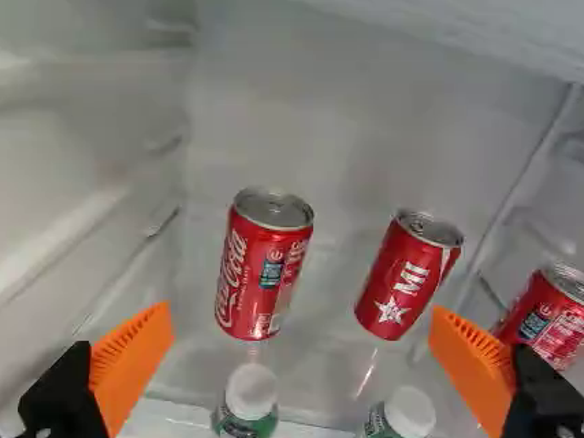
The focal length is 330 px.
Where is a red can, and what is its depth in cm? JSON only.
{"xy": [420, 249], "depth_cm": 23.8}
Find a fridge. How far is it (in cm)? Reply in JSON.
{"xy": [82, 69], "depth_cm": 16.4}
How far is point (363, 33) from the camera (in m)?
0.295
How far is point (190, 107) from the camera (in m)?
0.328
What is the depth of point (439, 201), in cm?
37.6
